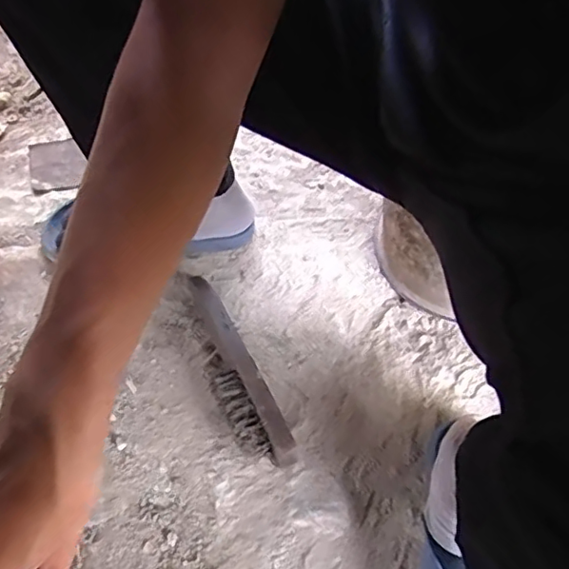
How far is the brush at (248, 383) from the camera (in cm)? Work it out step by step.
Opposite edges: (188, 278), (286, 465)
Actual span across the view ≈ 23.1 cm
Apparent span = √((286 - 188)² + (465 - 278)²) = 211 px
Focal length ≈ 570 px
Distance from the camera = focal length × actual span / apparent span = 570 × 23.1 / 211 = 62.4 cm
